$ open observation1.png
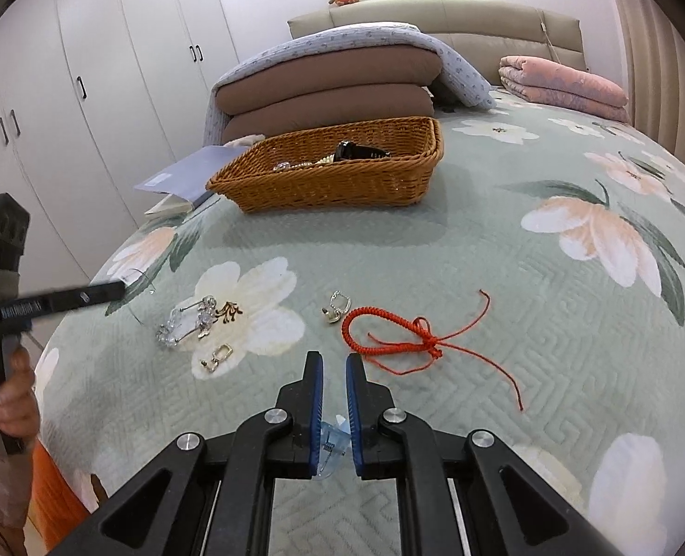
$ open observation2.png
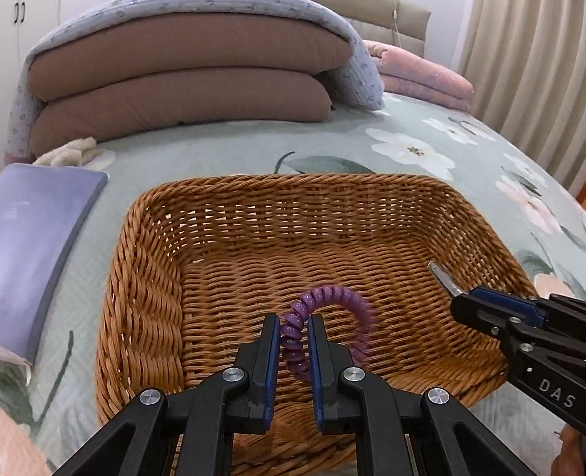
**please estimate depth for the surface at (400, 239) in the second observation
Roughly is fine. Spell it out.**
Twenty-five centimetres

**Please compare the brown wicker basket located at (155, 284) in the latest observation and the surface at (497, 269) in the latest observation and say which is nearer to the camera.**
The brown wicker basket located at (155, 284) in the latest observation

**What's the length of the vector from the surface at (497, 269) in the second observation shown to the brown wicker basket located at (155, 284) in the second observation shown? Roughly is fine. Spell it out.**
Twenty-five centimetres

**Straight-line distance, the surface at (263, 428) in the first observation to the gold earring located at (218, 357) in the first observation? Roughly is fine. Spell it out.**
Fourteen centimetres

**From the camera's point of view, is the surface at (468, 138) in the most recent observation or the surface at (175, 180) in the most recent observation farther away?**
The surface at (468, 138) in the most recent observation

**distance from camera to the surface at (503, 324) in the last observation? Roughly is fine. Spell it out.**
Eleven centimetres

